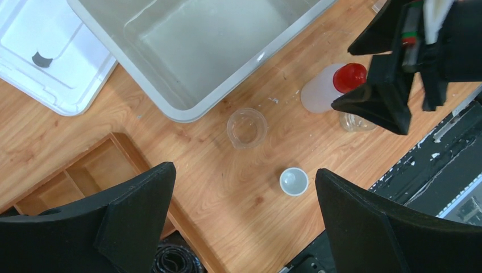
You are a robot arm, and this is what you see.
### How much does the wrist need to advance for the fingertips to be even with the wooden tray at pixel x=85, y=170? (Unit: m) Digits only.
0.128

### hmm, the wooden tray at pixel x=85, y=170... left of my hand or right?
left

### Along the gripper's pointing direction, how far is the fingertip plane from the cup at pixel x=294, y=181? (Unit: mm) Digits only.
124

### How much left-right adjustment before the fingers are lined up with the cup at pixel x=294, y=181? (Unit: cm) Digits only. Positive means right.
7.8

